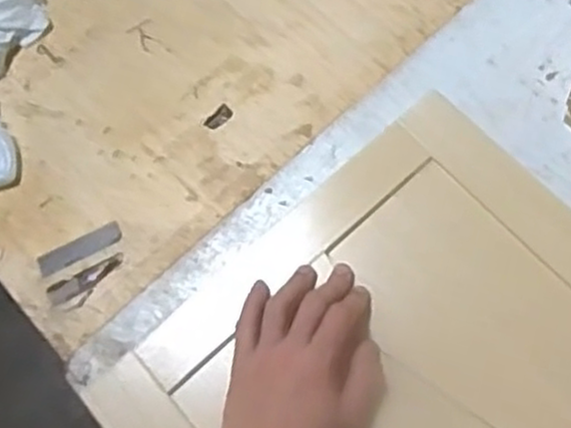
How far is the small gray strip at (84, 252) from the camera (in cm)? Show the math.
Edges: (38, 269), (120, 229)
True span ≈ 8.4 cm
Apparent span = √((120 − 38)² + (269 − 229)²) = 91 px
Focal length ≈ 720 px
Distance = focal length × true span ÷ apparent span = 720 × 8.4 ÷ 91 = 66.5 cm
